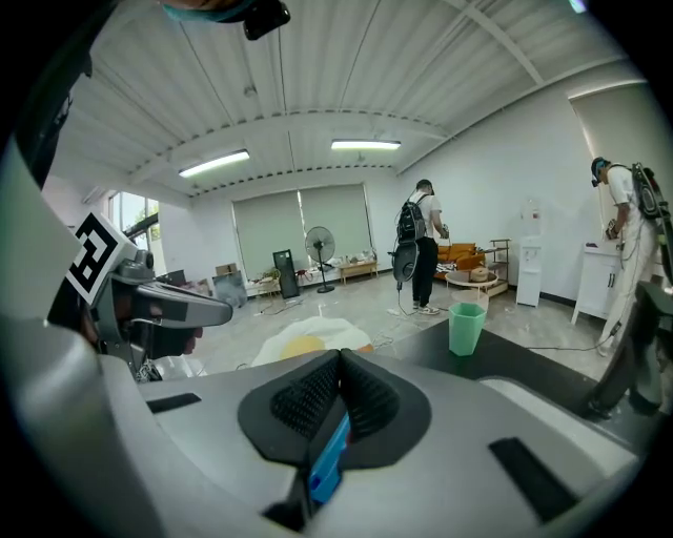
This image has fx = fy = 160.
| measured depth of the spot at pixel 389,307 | 8 ft. |
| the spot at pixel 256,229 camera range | 13 ft. |
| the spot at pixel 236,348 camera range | 6 ft. |
